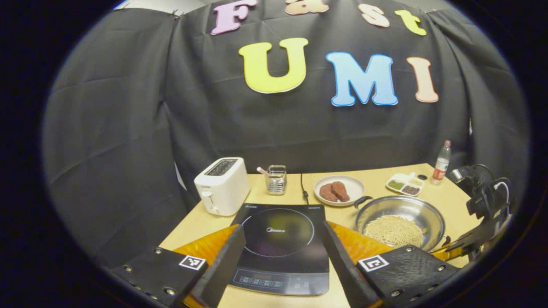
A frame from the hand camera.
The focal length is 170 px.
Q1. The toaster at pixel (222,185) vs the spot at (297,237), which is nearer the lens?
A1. spot at (297,237)

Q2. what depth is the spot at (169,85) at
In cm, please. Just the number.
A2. 79.8

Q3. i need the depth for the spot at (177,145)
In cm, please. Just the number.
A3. 93.1

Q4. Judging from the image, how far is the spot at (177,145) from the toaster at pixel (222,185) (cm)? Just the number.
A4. 64.3

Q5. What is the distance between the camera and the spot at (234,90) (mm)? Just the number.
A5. 772

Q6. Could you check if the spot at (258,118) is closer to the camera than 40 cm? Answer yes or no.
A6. No.

